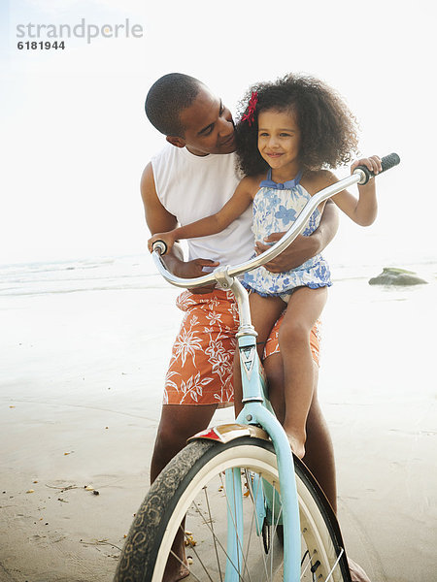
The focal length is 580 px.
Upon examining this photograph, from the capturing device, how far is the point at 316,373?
1884 mm

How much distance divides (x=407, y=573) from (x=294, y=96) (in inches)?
72.8

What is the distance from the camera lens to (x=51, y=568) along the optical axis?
7.70 ft

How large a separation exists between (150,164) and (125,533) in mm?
1646

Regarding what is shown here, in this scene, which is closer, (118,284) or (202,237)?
(202,237)

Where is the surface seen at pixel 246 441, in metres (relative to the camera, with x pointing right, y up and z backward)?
(0.07, -0.36, -1.39)

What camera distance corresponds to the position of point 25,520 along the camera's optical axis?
9.08 ft

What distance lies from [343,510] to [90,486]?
134cm

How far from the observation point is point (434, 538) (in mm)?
2457

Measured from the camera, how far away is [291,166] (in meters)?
2.13

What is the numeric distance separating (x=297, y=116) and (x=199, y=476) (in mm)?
1356

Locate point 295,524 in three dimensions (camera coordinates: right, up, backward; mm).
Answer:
(187, -565, -1404)

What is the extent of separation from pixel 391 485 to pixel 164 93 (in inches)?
87.7

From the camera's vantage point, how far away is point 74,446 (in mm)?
3746

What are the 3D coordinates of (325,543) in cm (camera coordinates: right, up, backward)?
(30, -70, -162)

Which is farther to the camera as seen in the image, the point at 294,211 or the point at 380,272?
the point at 380,272

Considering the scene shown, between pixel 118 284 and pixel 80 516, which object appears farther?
pixel 118 284

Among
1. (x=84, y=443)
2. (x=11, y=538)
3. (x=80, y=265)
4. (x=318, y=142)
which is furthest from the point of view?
(x=80, y=265)

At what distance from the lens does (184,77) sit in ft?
6.55

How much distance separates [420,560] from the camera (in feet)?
7.56

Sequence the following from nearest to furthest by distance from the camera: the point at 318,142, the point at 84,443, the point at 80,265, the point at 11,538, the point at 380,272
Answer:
the point at 318,142 → the point at 11,538 → the point at 84,443 → the point at 380,272 → the point at 80,265

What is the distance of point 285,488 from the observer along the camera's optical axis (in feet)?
4.62

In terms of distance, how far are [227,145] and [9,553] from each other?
192 cm
